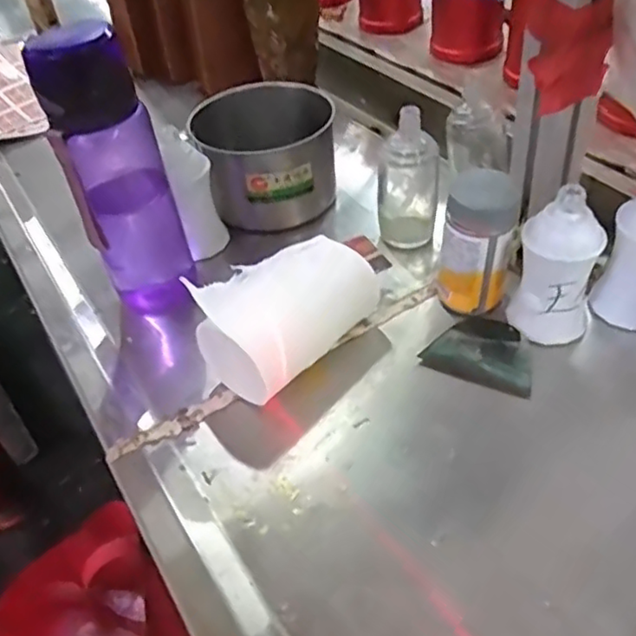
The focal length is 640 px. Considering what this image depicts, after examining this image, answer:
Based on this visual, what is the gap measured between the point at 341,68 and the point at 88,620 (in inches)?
29.17

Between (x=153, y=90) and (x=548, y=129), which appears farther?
(x=153, y=90)

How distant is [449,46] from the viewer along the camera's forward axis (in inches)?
31.69

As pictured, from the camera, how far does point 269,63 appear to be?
765 mm

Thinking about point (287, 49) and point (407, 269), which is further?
point (287, 49)

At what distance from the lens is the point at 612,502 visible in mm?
494

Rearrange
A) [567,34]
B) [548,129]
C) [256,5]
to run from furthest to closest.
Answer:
[256,5] → [548,129] → [567,34]

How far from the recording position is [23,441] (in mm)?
1206

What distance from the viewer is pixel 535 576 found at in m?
0.492

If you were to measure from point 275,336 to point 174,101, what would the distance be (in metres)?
0.509

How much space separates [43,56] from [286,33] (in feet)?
1.261

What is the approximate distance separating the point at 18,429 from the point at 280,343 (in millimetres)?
962

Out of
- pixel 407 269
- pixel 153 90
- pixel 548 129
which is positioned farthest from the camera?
pixel 153 90

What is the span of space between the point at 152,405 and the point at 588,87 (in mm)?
437

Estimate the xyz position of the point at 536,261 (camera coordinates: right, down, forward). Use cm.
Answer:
(15.7, -4.1, 46.2)

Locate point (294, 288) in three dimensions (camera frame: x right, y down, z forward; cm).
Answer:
(-1.8, -2.2, 47.3)

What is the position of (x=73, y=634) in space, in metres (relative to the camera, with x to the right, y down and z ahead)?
(-0.292, 0.378, 0.769)

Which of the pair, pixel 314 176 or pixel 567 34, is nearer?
pixel 567 34

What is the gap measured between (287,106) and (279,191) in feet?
0.310

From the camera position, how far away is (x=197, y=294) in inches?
18.88

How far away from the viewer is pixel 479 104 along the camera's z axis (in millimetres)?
568

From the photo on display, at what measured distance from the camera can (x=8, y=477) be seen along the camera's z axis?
1163 mm

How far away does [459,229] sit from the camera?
0.476 meters
